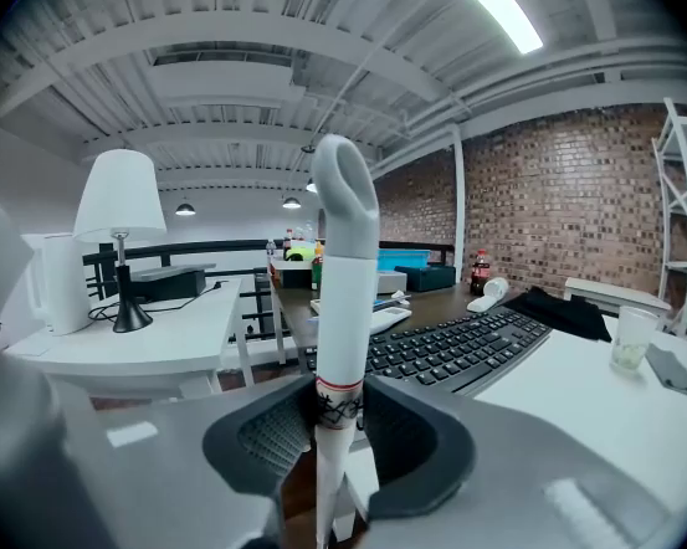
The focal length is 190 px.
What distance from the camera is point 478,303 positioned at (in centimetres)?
42.3

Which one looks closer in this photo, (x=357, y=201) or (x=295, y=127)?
(x=357, y=201)

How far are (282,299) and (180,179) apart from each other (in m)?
5.003

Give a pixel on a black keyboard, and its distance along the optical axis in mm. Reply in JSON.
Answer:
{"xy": [457, 339], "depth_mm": 230}

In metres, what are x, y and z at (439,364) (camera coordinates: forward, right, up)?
(0.183, 0.107, -0.100)

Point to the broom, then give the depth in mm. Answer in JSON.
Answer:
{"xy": [347, 281], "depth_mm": 76}

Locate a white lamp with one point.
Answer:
(121,225)

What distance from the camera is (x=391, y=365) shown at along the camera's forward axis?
18.6cm

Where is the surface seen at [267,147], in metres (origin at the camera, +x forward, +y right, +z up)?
(3.119, -1.455, 2.482)

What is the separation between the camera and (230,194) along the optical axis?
4.177m

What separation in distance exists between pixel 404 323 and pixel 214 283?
775 mm

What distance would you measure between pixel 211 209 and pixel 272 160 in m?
1.973

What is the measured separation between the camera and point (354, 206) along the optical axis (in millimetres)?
70

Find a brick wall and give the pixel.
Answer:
(555,206)

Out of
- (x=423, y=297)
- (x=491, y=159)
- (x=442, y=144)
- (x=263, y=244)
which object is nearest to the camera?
(x=423, y=297)

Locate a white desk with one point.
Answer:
(593, 405)

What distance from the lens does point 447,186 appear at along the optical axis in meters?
2.224

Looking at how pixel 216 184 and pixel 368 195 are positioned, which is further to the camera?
pixel 216 184

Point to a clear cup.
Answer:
[630, 339]

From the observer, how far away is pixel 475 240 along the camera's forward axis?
1.999m

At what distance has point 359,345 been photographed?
81 mm

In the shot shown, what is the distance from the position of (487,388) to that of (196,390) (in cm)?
39.3

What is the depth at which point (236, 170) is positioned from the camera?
377.4 centimetres
